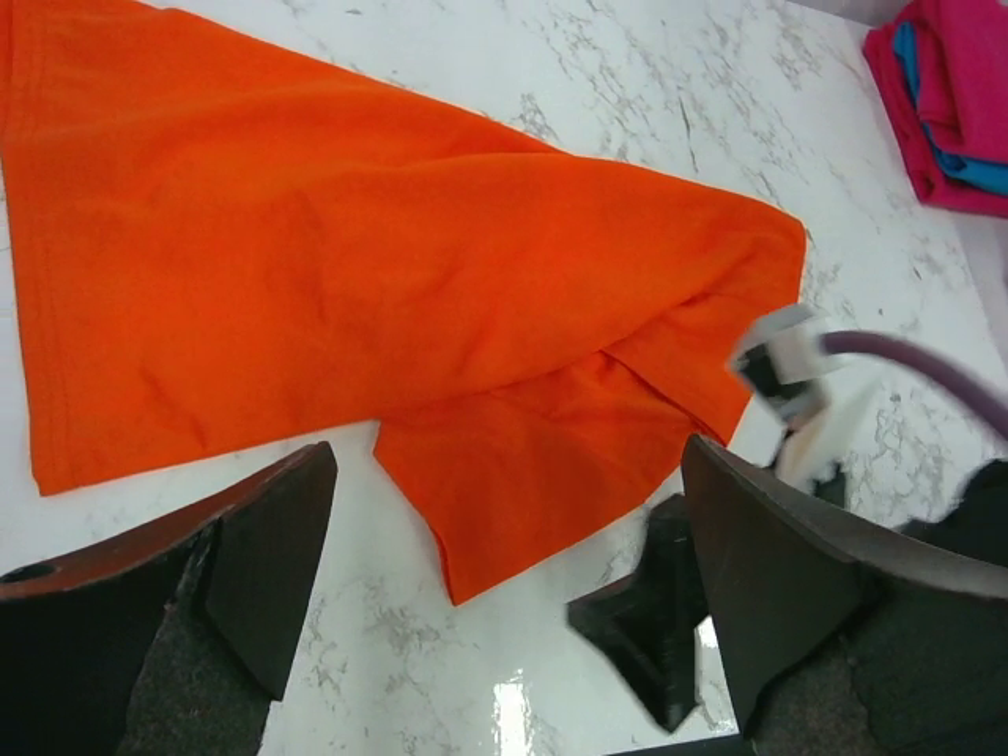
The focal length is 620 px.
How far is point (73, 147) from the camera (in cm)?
35.9
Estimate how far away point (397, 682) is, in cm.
32.9
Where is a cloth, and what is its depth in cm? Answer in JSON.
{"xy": [274, 244], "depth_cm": 38.5}
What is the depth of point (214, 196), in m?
0.380
